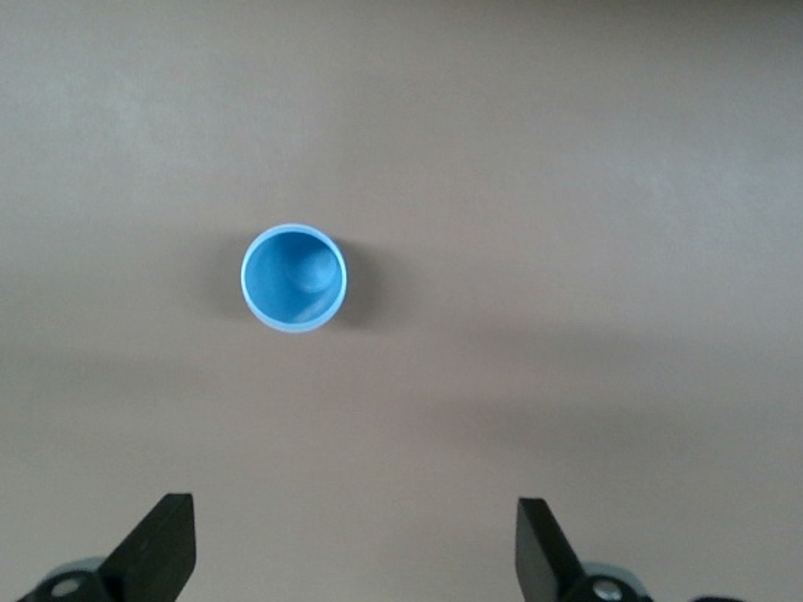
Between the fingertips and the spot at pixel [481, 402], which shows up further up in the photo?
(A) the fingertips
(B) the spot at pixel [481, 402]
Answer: (B)
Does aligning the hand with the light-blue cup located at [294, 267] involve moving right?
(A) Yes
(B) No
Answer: (B)
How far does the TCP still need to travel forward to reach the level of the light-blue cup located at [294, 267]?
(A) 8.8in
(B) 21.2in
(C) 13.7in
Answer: (C)
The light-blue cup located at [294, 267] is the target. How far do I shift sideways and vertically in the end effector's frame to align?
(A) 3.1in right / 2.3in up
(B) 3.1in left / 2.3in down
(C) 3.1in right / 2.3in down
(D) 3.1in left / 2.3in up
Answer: (D)
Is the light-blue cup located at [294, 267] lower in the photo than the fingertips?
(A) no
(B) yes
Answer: (A)
